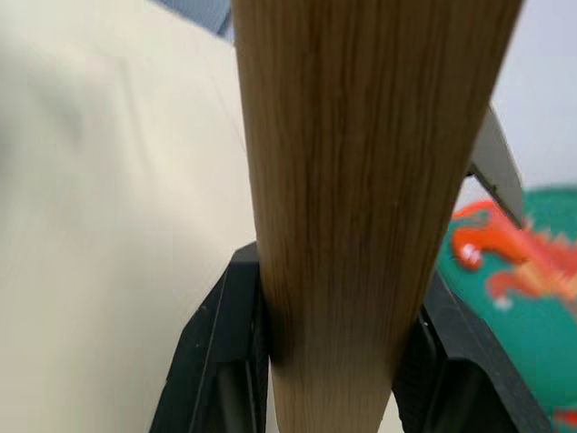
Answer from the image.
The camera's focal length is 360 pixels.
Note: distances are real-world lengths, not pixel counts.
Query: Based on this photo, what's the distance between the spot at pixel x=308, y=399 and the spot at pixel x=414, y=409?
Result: around 24 millimetres
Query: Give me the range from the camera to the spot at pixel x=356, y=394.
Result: around 76 millimetres
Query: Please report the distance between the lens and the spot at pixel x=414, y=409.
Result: around 66 millimetres
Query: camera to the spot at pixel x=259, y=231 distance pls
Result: around 61 millimetres
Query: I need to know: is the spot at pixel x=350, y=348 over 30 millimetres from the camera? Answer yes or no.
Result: yes
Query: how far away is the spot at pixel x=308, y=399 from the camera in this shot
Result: around 79 millimetres
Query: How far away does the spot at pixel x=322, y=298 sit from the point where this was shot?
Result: around 60 millimetres
